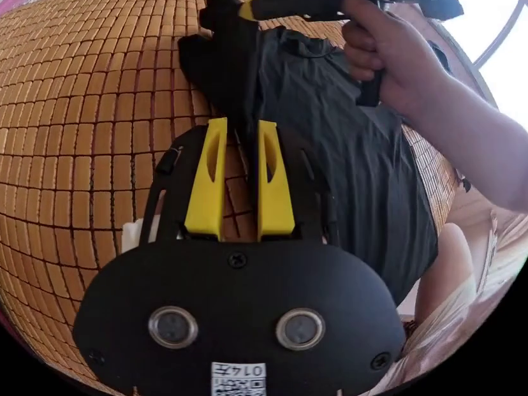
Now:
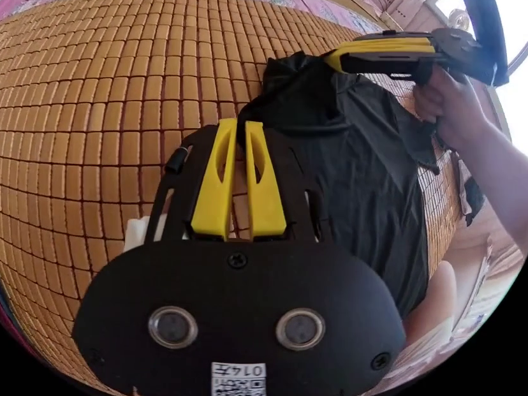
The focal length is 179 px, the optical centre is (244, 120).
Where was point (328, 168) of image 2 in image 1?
[313, 107]
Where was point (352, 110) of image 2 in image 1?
[330, 71]
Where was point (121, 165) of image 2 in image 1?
[137, 92]
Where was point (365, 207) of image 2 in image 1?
[353, 144]
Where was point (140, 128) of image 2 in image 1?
[154, 68]
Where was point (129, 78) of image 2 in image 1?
[144, 38]
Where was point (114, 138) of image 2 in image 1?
[132, 75]
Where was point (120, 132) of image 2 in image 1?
[137, 70]
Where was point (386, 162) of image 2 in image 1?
[368, 114]
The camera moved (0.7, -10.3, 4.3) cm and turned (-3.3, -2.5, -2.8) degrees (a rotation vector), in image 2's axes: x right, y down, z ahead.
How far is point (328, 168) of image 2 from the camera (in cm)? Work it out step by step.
Match in image 1: (313, 107)
Lens distortion: too large to triangulate
Depth ≈ 24.4 cm
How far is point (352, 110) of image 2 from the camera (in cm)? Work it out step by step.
Match in image 1: (330, 71)
Lens distortion: too large to triangulate
Depth ≈ 31.6 cm
